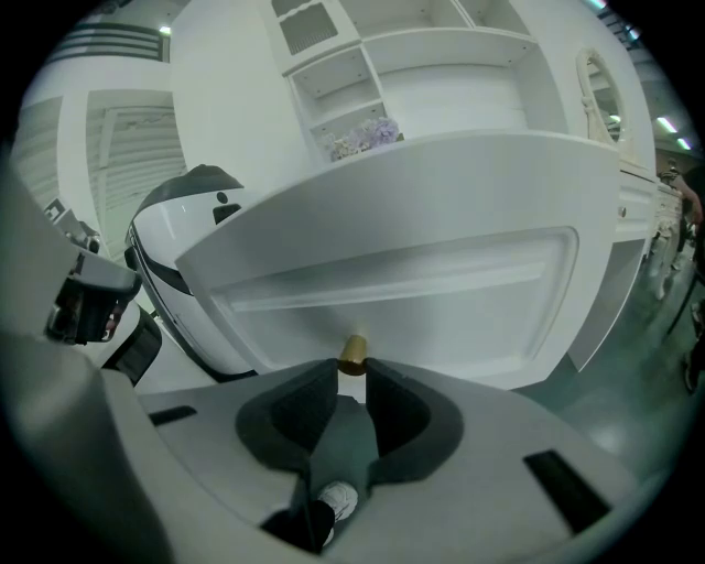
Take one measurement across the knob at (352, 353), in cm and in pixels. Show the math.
Physical size ~ 2.9 cm
Endpoints: (352, 335), (352, 375)
Size in the image = 375 - 335 = 40 px
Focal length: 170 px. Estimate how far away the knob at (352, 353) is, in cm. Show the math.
Depth = focal length * physical size / size in the image = 170 * 2.9 / 40 = 12.3 cm
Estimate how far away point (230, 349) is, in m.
0.550
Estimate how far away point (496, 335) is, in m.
0.103
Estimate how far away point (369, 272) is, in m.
0.105
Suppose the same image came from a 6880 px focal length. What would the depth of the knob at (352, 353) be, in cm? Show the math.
Depth = focal length * physical size / size in the image = 6880 * 2.9 / 40 = 498.8 cm
